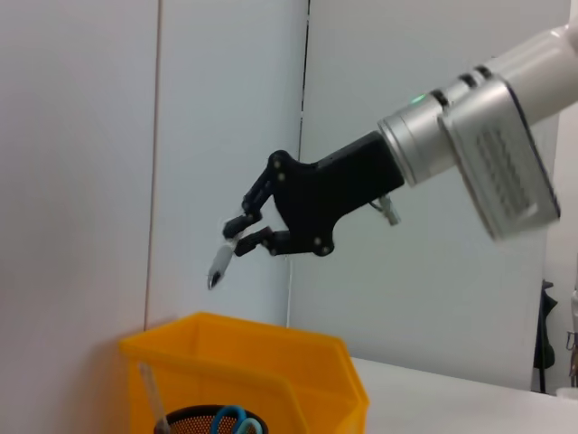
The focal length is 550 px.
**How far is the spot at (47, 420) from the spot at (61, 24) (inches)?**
Approx. 13.6 in.

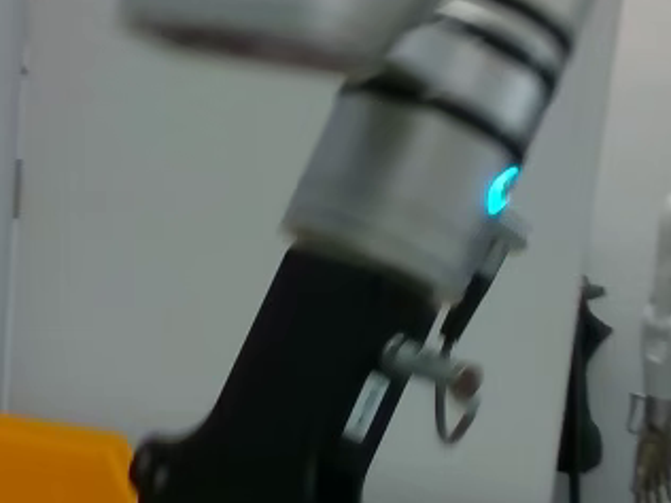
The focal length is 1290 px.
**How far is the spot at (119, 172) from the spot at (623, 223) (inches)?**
Approx. 75.0 in.

